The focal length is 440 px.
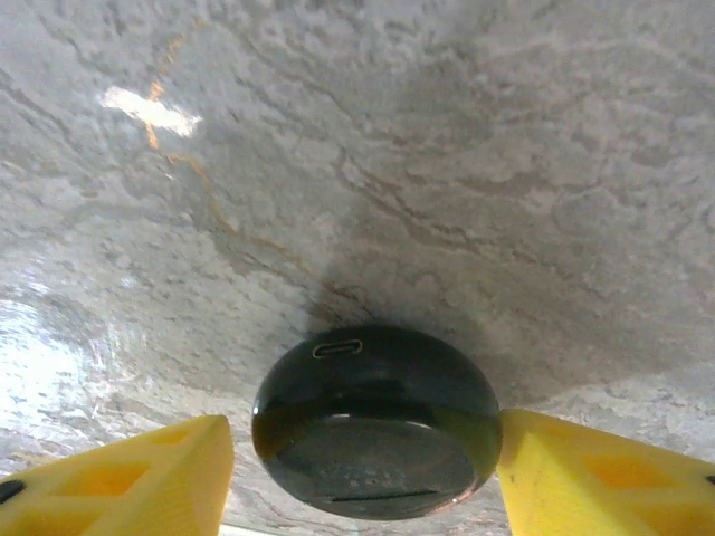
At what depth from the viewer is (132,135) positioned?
0.07 metres

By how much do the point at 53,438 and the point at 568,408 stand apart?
134 millimetres

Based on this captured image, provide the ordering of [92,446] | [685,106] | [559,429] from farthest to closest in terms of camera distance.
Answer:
[92,446] → [559,429] → [685,106]

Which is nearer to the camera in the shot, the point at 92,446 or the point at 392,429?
the point at 392,429

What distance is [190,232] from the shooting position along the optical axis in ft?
0.25

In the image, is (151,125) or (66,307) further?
(66,307)

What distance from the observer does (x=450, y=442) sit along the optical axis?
74mm

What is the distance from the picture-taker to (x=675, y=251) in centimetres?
7.2

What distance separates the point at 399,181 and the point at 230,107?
0.03 meters

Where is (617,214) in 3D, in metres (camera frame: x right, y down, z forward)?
(0.041, -0.009, 0.069)

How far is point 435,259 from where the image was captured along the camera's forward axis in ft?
0.25

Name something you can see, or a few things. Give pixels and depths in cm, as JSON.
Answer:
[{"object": "black round charging case", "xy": [378, 419], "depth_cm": 7.1}]

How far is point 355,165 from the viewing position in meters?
0.07

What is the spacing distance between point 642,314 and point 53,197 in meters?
0.11

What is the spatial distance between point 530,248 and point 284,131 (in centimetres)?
4.4

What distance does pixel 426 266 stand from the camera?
77mm

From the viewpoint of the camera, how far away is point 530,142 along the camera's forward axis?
63mm

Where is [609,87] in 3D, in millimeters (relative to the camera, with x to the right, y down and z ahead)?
(33, -24, 58)
